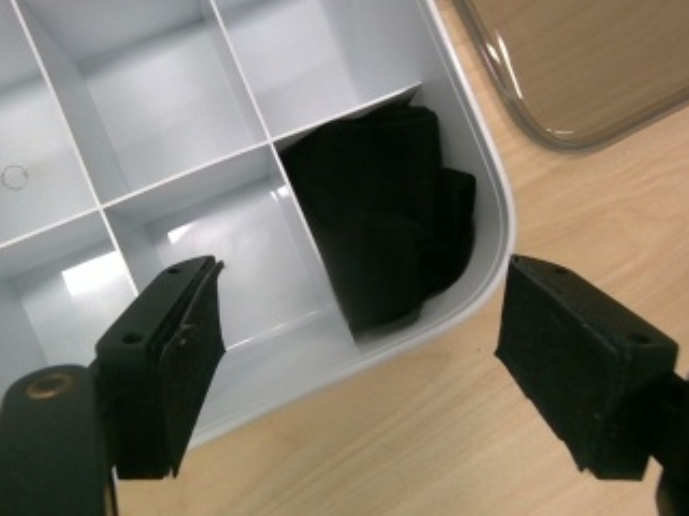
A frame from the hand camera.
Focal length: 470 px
For a 100 millimeters opening, is the black cloth at column 386, row 201 narrow enough? Answer yes or no.
Answer: yes
